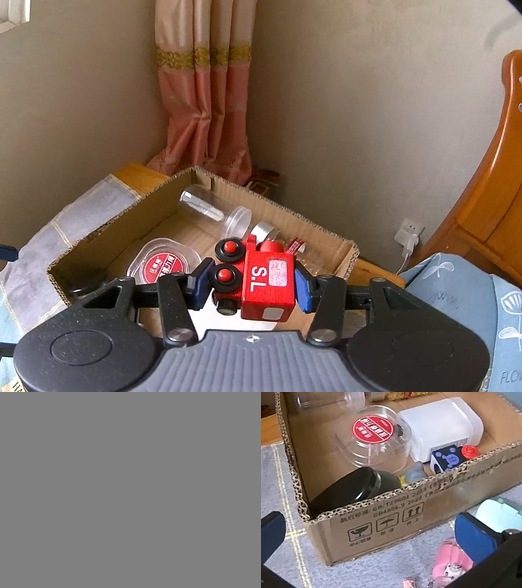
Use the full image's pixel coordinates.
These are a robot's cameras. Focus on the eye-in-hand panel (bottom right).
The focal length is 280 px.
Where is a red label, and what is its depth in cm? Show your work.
Position in the image: (371, 437)
Endpoints: (352, 429), (396, 429)
Size in the image = 396 - 352 = 44 px
Real size ≈ 4.7 cm
Distance = focal length * real size / size in the image = 280 * 4.7 / 44 = 29.9 cm
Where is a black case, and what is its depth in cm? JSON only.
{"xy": [351, 487], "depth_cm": 22.3}
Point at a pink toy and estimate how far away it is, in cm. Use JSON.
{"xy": [450, 562], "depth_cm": 21.1}
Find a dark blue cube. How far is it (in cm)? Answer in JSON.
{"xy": [448, 459], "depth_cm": 28.0}
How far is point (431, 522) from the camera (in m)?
0.259
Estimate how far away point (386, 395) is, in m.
0.401
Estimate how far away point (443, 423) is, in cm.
30.1
